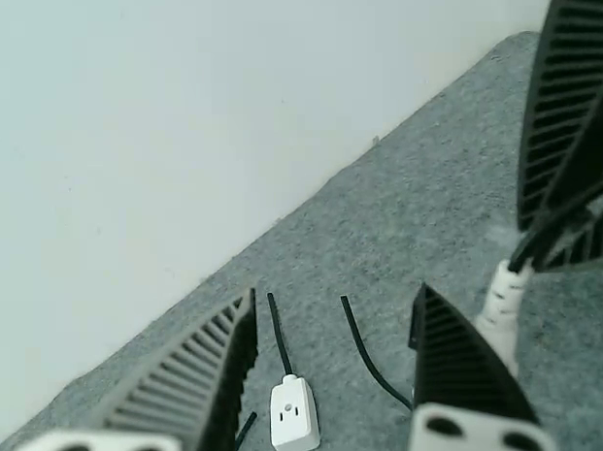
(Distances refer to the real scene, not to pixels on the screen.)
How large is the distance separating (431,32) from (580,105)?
61.1 cm

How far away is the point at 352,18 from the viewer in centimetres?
57.3

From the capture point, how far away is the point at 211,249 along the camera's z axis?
1.795 ft

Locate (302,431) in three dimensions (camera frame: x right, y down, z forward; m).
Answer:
(0.001, 0.138, 0.295)

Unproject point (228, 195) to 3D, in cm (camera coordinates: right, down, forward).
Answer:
(-9.0, -3.7, 54.2)

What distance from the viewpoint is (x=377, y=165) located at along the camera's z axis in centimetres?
58.4

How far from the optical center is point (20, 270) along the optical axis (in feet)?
1.46

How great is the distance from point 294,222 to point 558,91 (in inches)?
18.23

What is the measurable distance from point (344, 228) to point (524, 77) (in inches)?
13.21

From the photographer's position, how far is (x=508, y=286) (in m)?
0.13

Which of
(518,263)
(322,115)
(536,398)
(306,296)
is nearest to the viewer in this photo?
(518,263)

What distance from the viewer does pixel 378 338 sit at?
13.83 inches

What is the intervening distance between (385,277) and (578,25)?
12.53 inches

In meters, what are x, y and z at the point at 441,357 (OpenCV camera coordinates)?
(0.031, 0.029, 0.096)

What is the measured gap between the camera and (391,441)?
28.1cm

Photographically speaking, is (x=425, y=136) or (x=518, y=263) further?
(x=425, y=136)

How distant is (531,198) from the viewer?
0.391 ft

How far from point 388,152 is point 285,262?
0.22m

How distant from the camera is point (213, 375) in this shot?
0.09m

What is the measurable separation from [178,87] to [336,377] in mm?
345

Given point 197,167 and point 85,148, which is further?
point 197,167

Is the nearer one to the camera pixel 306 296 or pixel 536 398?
pixel 536 398

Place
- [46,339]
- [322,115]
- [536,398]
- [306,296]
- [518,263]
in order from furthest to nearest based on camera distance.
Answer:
[322,115] → [46,339] → [306,296] → [536,398] → [518,263]
